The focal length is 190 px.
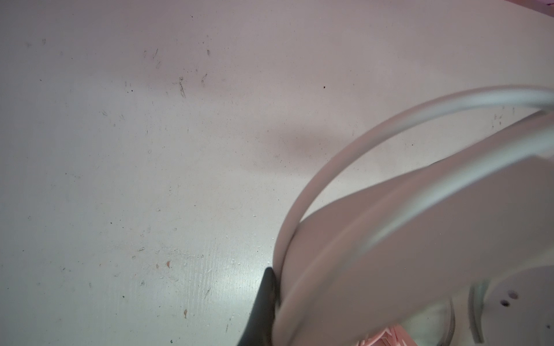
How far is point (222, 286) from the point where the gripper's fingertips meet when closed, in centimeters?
19.4

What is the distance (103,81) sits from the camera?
0.21m

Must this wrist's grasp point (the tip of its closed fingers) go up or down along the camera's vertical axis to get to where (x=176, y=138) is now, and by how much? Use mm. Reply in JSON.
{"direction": "up", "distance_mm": 86}

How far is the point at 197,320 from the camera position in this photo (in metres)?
0.25

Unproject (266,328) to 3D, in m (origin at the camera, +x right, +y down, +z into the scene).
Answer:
(-0.004, 0.046, 0.061)

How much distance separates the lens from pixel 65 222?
0.703 ft

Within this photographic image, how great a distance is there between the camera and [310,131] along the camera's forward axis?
26.3 cm

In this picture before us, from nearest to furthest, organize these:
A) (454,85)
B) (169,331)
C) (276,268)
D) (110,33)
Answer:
(276,268), (110,33), (169,331), (454,85)

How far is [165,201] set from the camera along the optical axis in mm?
233

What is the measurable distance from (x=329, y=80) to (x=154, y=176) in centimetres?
25.0

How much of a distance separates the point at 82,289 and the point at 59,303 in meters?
0.03

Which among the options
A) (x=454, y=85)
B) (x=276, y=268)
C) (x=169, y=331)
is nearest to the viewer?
(x=276, y=268)

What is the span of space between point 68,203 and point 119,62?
157mm

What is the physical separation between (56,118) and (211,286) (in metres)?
0.25

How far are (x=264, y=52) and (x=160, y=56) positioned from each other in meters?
0.12

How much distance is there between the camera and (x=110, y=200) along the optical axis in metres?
0.22

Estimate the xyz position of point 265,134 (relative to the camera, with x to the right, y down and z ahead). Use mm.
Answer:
(-17, -43, 252)

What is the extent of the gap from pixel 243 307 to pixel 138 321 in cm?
12.4

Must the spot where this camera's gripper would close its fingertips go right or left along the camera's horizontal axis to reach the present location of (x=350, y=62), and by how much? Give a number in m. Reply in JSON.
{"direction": "right", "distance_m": 0.101}

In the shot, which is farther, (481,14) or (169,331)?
(481,14)

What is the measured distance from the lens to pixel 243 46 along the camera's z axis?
24.2 cm

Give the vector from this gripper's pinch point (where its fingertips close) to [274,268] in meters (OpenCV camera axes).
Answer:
(-0.001, -0.008, -0.004)

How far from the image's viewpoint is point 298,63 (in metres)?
0.26

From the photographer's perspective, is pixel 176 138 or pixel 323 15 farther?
pixel 323 15

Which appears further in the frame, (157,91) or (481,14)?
(481,14)

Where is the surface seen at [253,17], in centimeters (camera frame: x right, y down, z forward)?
(-3.1, -17.8, 24.3)

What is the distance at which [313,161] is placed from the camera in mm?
266
